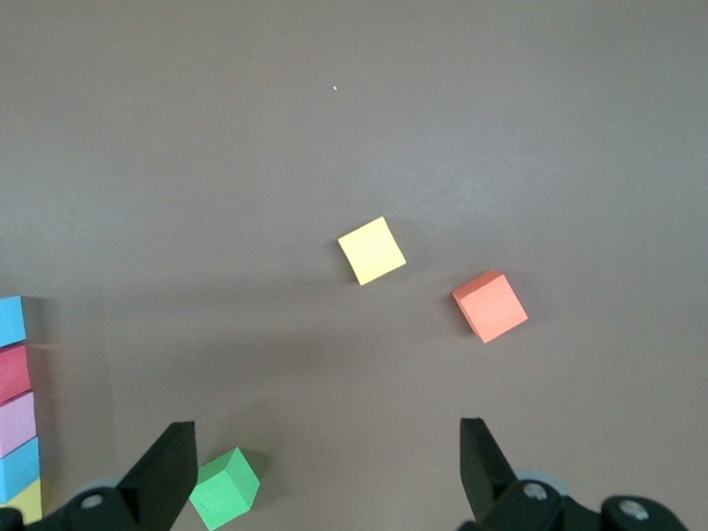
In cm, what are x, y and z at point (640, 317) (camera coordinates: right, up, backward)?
(38.0, -6.9, -58.6)

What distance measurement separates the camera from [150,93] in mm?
579

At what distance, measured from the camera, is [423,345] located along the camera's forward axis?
0.597 meters

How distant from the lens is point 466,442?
0.140 m

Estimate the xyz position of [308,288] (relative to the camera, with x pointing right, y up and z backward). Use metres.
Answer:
(-0.060, -0.031, -0.594)

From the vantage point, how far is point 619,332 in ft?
1.930

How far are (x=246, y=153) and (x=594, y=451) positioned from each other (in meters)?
0.615

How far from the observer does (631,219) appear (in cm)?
57.5

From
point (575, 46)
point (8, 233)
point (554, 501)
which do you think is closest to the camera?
point (554, 501)

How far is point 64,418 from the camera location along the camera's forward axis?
2.026 ft

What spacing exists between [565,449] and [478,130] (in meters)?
0.445

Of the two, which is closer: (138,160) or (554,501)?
(554,501)

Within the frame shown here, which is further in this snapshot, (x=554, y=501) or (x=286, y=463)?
(x=286, y=463)

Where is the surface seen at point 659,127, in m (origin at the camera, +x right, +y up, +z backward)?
(0.392, 0.177, -0.564)

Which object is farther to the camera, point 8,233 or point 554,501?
point 8,233

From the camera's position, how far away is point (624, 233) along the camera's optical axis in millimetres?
577

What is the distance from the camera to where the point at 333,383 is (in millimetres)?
604

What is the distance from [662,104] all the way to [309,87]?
1.481ft

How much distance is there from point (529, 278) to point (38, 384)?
681 mm

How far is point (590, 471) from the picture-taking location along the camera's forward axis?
0.605 m

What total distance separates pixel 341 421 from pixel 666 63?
2.057 feet

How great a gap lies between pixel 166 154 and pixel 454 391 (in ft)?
1.622

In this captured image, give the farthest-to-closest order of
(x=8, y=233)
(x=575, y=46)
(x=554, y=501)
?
(x=8, y=233) > (x=575, y=46) > (x=554, y=501)
